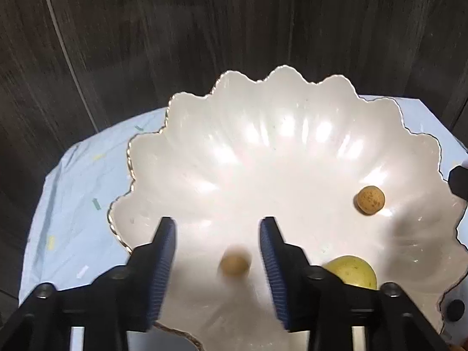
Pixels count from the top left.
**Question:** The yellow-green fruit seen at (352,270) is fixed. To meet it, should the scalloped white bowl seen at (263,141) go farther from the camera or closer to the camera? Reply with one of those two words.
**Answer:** closer

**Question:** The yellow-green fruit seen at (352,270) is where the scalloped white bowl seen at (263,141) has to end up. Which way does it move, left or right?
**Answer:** right

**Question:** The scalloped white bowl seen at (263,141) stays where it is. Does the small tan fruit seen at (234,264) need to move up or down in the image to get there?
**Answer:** up

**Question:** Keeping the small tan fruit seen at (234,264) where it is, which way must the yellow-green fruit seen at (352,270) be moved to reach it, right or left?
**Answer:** left

